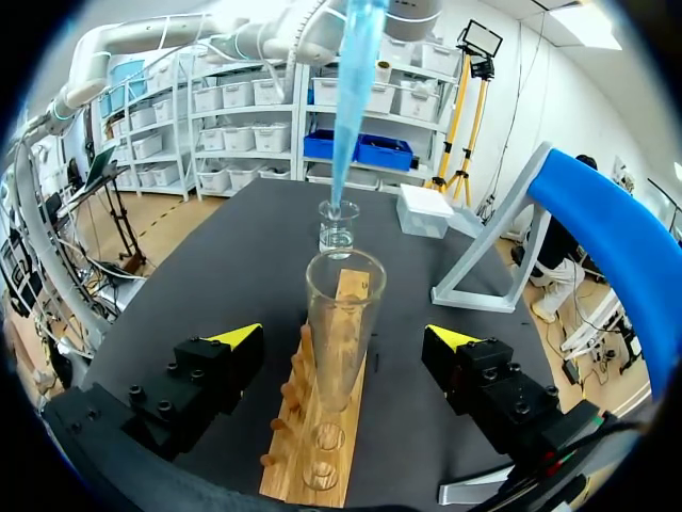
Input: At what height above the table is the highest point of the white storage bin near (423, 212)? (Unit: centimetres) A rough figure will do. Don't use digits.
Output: Six centimetres
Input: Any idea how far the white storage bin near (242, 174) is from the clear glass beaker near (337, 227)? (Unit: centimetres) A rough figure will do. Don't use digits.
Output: One hundred ninety centimetres
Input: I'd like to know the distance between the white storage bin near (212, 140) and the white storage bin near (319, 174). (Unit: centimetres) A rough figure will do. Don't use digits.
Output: One hundred fourteen centimetres
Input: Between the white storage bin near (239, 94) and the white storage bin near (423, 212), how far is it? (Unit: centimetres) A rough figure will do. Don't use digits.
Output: One hundred ninety-three centimetres
